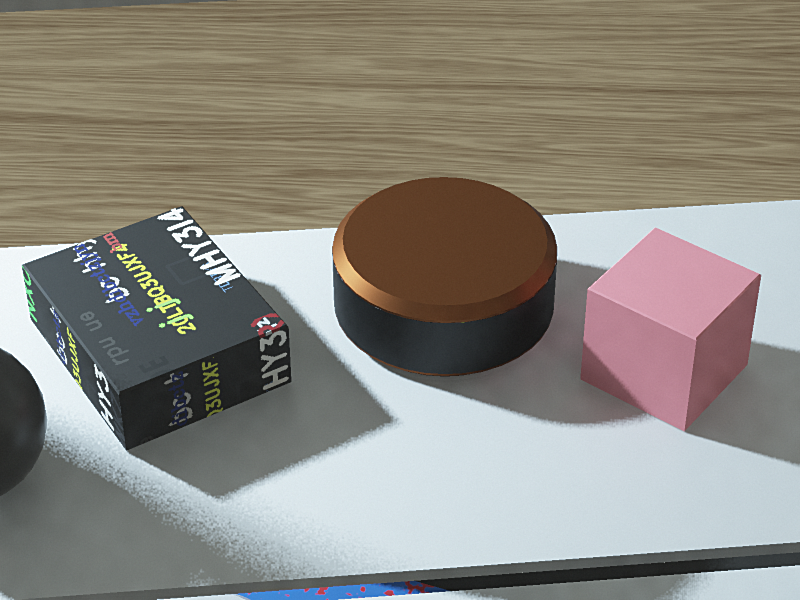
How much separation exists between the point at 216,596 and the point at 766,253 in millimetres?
303

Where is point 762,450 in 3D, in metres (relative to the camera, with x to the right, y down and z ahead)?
(0.129, 0.054, 0.687)

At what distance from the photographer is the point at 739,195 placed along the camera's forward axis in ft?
8.945

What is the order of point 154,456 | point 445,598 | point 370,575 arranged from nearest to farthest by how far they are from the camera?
point 370,575
point 154,456
point 445,598

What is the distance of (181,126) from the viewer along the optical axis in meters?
2.856

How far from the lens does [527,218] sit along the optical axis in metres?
0.733

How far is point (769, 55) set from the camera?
2.999 meters

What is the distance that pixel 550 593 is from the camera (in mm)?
937

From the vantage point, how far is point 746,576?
0.945 m

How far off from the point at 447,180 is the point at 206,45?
2322 mm

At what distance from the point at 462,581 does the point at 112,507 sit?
321 millimetres

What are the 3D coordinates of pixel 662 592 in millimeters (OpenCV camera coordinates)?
(128, 142, 937)

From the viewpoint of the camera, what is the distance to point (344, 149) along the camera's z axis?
9.225 ft

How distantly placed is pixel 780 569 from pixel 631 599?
0.254 ft

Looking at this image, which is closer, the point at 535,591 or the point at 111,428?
the point at 111,428

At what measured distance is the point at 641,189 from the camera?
2.737 meters

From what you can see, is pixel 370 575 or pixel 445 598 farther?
pixel 445 598

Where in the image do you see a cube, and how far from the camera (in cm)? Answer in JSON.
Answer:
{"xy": [669, 327], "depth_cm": 67.0}
